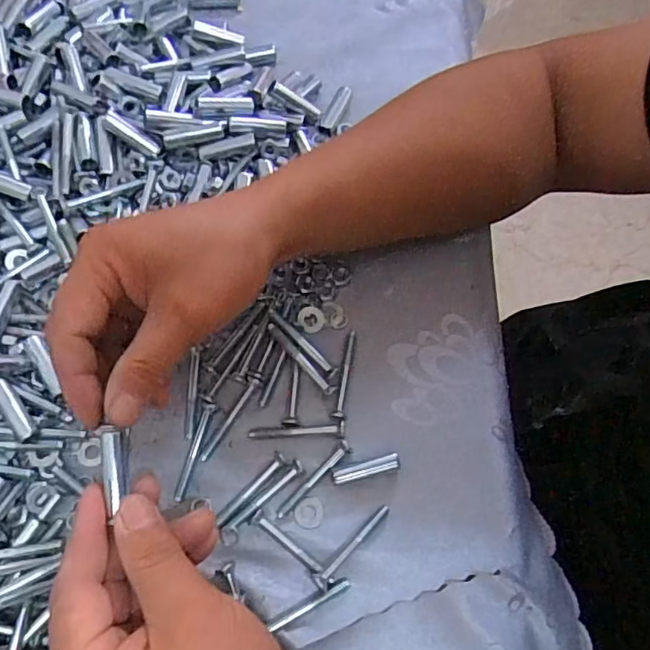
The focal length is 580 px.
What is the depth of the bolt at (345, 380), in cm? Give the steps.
Endpoints: (351, 330), (337, 419)
Physical size: about 5.4 cm
Apparent size = sqrt((351 - 337)^2 + (419 - 330)^2) = 90 px
Depth = focal length * physical size / apparent size = 580 * 5.4 / 90 = 34.8 cm
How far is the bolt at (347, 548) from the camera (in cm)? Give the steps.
Endpoints: (389, 508), (316, 583)
Physical size: about 5.7 cm
Apparent size = sqrt((389 - 316)^2 + (583 - 508)^2) = 105 px
Depth = focal length * physical size / apparent size = 580 * 5.7 / 105 = 31.5 cm
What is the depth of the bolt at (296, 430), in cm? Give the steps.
Endpoints: (247, 436), (344, 428)
Physical size: about 5.7 cm
Apparent size = sqrt((344 - 247)^2 + (436 - 428)^2) = 97 px
Depth = focal length * physical size / apparent size = 580 * 5.7 / 97 = 34.1 cm
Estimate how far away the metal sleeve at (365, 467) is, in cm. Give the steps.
Endpoints: (332, 479), (399, 460)
Physical size: about 4.0 cm
Apparent size = sqrt((399 - 332)^2 + (479 - 460)^2) = 70 px
Depth = focal length * physical size / apparent size = 580 * 4.0 / 70 = 33.1 cm
